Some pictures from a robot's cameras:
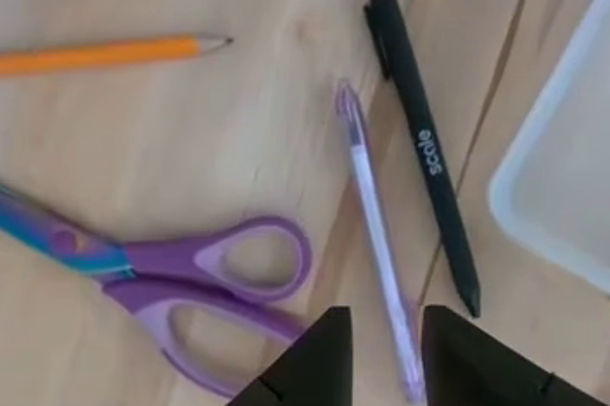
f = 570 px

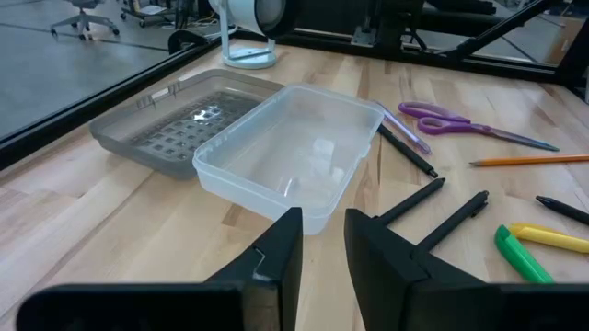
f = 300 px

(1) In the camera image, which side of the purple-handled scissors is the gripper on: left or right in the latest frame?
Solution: left
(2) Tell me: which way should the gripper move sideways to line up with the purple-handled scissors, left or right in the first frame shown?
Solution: left
